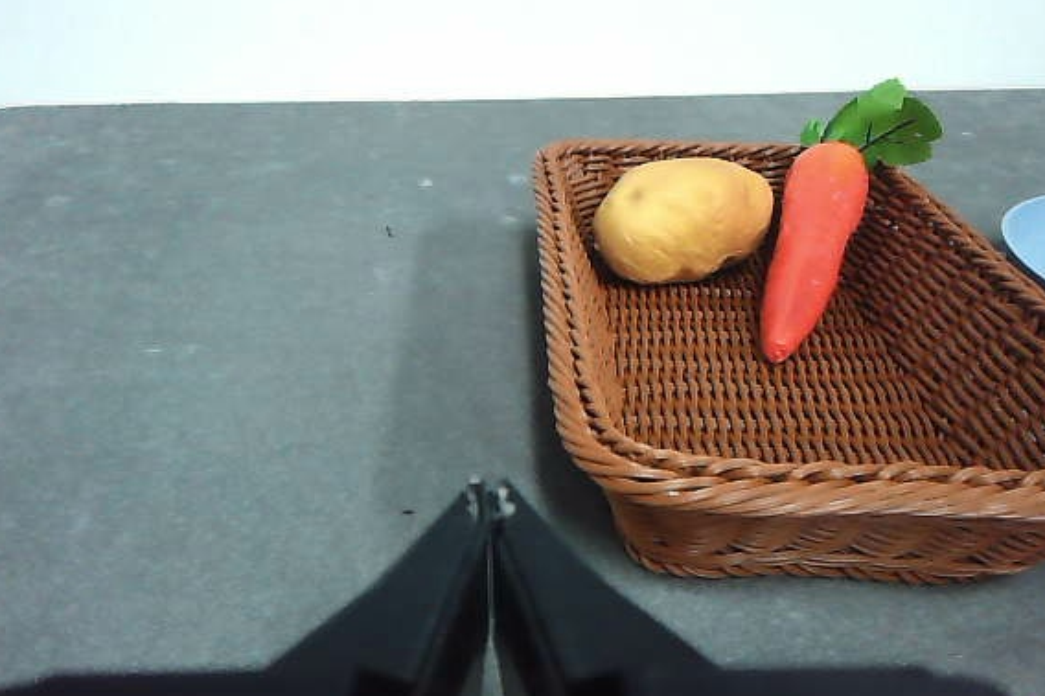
(1) Going by the picture, should the blue plate at (1034, 223) be shifted right or left to make it more off-centre?
Solution: Right
(2) With the gripper at the image centre, which of its sides is more likely to bump the blue plate at (1034, 223), right or left?
Solution: Right
